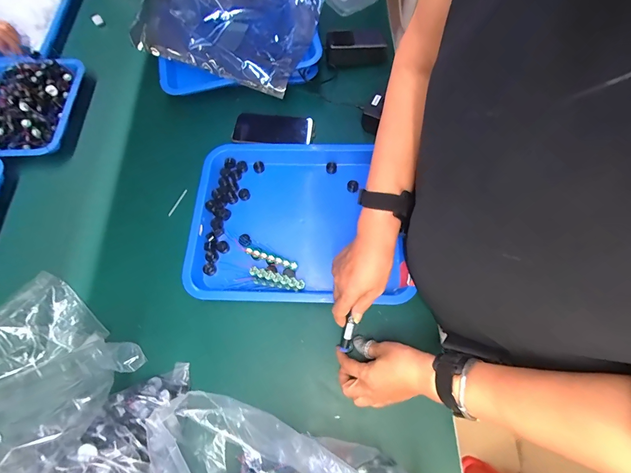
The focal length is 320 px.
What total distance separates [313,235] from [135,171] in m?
0.35

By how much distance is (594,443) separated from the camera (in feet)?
0.77

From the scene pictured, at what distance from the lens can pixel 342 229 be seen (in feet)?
1.98

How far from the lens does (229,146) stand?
617 millimetres

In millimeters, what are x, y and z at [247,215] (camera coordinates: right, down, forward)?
(-132, -40, 617)

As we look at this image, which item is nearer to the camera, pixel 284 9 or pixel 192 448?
pixel 192 448

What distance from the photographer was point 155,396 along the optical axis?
17.64 inches

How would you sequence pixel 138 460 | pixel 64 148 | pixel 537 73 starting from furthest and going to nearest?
pixel 64 148 → pixel 138 460 → pixel 537 73

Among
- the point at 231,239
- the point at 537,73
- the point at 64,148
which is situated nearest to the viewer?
the point at 537,73

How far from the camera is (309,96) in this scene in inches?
26.97

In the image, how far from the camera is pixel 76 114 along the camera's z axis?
0.65 m

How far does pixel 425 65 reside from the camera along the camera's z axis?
13.18 inches

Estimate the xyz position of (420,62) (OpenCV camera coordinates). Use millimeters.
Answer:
(111, -183, 337)

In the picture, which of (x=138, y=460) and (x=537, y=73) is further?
(x=138, y=460)

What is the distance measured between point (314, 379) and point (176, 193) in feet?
1.38

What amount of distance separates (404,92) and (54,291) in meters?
0.62

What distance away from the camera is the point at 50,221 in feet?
2.21

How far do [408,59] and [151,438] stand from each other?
0.54m

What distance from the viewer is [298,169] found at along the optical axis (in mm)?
631

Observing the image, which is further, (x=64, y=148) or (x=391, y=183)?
(x=64, y=148)

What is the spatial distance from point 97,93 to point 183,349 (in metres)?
0.58

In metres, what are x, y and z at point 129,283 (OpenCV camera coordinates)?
(-0.314, 0.080, 0.540)

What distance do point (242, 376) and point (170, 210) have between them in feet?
1.08
